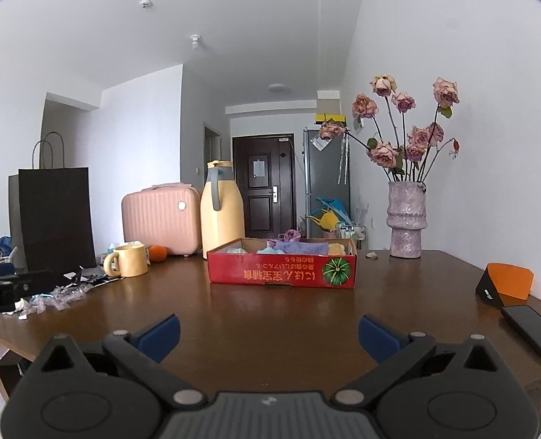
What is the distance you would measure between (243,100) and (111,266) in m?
4.485

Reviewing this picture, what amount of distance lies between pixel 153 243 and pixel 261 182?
4.382 m

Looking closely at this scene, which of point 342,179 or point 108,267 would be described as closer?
point 108,267

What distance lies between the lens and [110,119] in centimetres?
314.5

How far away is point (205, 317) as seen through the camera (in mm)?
422

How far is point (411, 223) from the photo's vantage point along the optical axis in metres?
0.764

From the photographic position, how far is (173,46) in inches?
98.55

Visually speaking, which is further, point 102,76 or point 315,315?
point 102,76

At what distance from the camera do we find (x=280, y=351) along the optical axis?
1.033 ft

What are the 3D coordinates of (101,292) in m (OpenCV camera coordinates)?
(-0.398, 0.161, 0.541)

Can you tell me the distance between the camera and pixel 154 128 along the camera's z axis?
307.0 cm

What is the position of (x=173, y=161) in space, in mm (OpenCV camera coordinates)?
(-1131, -709, 3074)

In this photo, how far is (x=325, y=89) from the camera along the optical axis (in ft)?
12.609

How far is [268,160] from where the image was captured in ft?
16.881

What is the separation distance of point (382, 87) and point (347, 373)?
2.361 ft

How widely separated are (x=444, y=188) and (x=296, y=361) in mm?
908

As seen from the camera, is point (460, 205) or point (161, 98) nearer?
point (460, 205)
